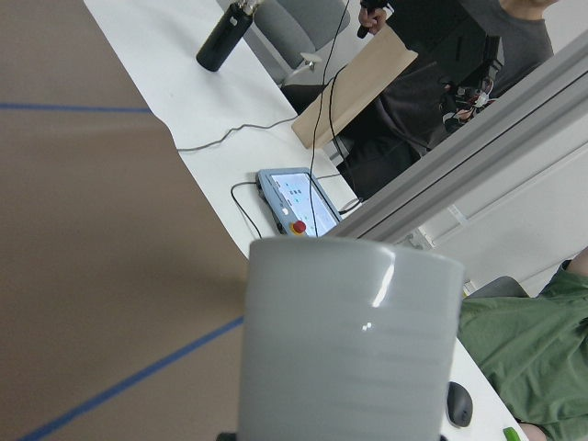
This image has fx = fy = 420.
A string stretched from pixel 388,157 to pixel 125,34 would measure 89.5cm.
A string stretched from pixel 397,381 to pixel 284,272 would measure 4.1cm.
A string stretched from pixel 158,36 to pixel 470,337 would measure 130.9cm.
The camera's distance to pixel 470,337 is greater than its distance to pixel 284,272 by 128.3cm.
The front-to-back separation from pixel 158,36 back to pixel 388,157 is 37.1cm.
Seen from the camera, pixel 125,34 lies at a depth of 101.8cm.
